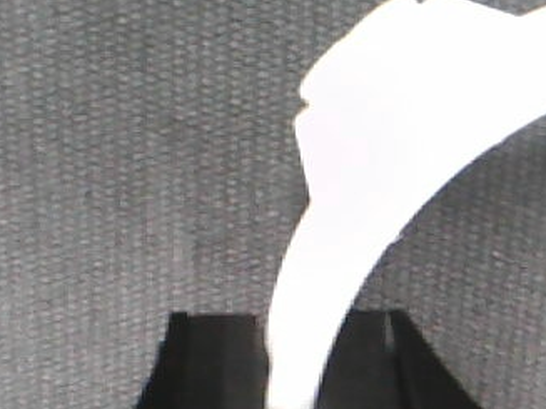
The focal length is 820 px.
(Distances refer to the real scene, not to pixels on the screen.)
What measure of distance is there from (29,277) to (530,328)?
91 mm

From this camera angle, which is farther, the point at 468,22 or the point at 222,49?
the point at 222,49

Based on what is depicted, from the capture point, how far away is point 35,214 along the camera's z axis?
14.8cm

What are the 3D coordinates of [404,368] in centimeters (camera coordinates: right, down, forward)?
(1.5, 1.9, 9.7)

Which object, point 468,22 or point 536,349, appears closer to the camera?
point 468,22

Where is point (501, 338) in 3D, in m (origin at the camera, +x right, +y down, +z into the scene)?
(0.041, 0.024, 0.151)

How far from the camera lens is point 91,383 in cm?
15.7

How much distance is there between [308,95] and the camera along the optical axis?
121 mm

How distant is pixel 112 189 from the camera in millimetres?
146

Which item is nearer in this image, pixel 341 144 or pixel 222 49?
pixel 341 144

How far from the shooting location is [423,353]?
0.099m

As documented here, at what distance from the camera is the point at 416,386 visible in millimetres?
92

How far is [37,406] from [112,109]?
0.059 m

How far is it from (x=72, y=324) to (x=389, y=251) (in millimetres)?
60

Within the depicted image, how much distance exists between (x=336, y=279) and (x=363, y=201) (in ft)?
0.035

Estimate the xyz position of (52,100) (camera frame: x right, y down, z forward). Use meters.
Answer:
(-0.038, -0.018, 0.142)

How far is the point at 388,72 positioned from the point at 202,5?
0.045m

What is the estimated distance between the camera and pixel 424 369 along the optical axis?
9.5cm

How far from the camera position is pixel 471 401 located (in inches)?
3.52

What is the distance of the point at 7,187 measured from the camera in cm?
14.7
